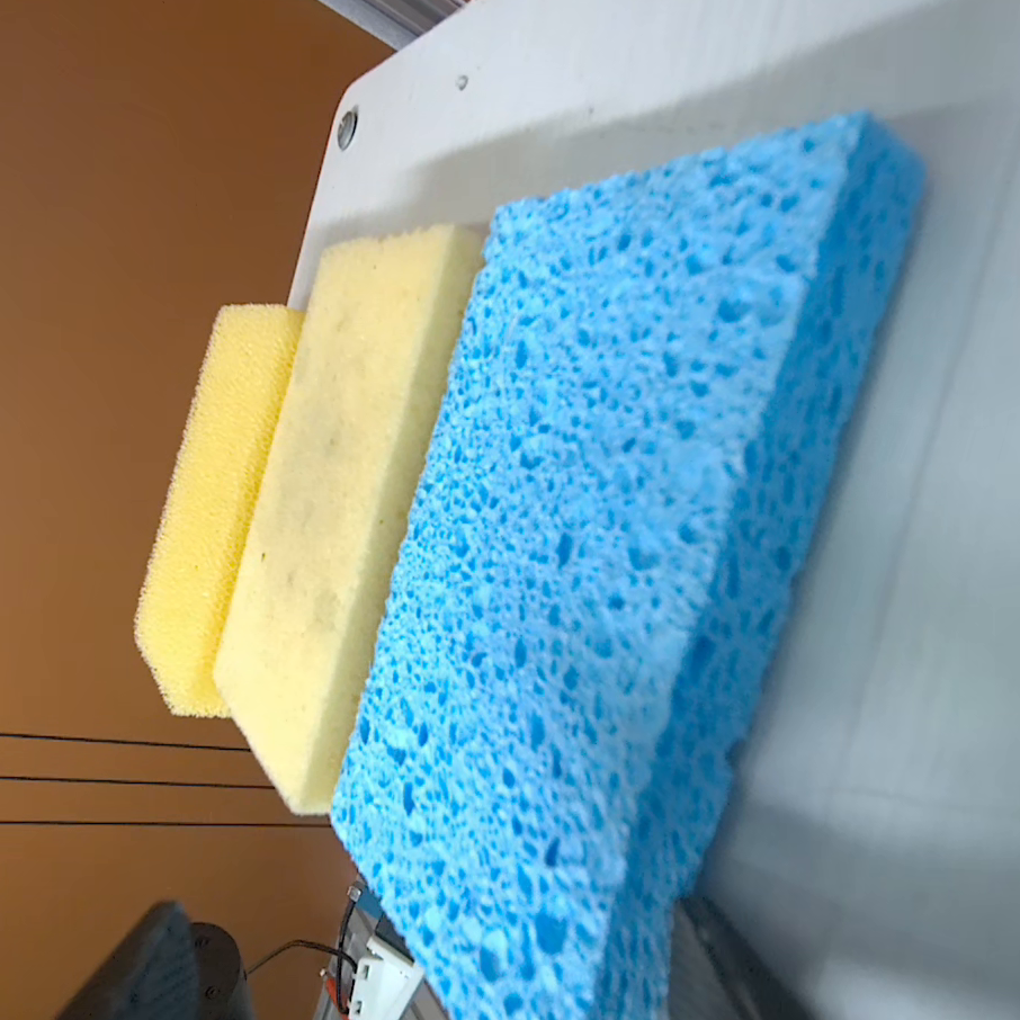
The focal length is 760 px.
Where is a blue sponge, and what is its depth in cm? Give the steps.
Position in the image: (683, 293)
Edge pixels: (449, 1010), (727, 149)
Size in the image = √((727 - 449)² + (1010 - 149)²) = 905 px
True size ≈ 11.8 cm
Distance from the camera = focal length · true size / size in the image = 760 · 11.8 / 905 = 9.9 cm
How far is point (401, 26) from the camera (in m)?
0.631
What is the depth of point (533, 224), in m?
0.134
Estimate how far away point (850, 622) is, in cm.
8.9
